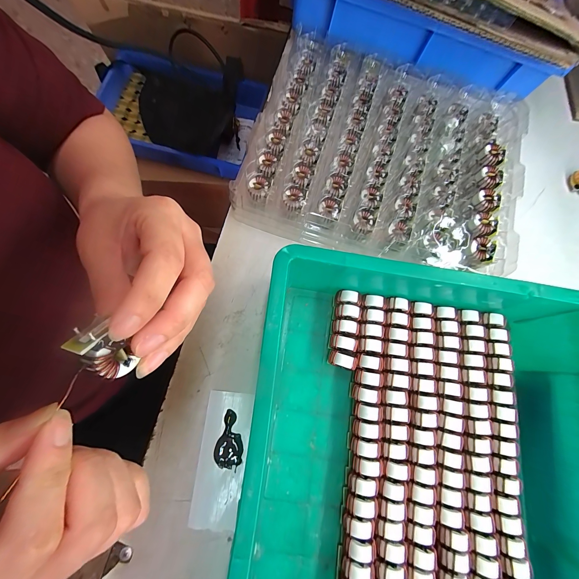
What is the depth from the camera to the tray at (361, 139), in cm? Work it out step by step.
Edge pixels: (254, 123), (516, 207)
True span across the view: about 31.8 cm
Span in the image = sqrt((516 - 254)^2 + (207 - 123)^2) = 275 px
Focal length: about 270 px
Depth = focal length * true span / span in the image = 270 * 31.8 / 275 = 31.2 cm
